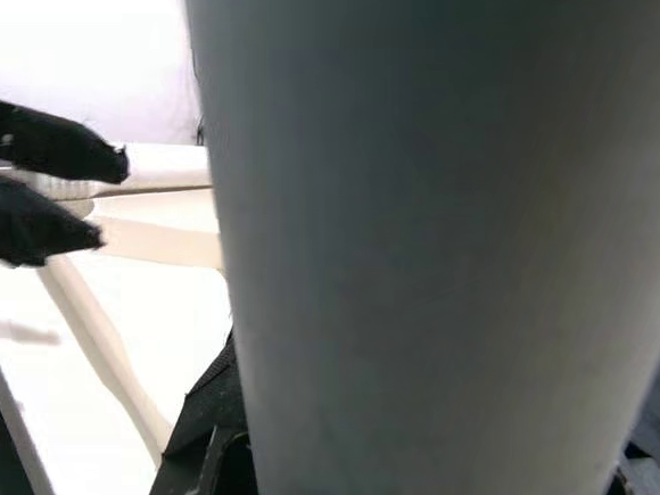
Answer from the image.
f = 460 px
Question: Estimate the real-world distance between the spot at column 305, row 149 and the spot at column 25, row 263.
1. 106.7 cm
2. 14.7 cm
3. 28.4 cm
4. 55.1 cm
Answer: 2

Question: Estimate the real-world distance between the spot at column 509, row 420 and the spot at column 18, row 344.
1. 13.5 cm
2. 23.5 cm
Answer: 2

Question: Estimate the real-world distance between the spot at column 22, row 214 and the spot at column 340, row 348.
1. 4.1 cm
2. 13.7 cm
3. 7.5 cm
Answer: 2

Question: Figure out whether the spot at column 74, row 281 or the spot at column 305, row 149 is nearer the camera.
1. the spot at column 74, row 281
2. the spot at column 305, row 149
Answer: 2

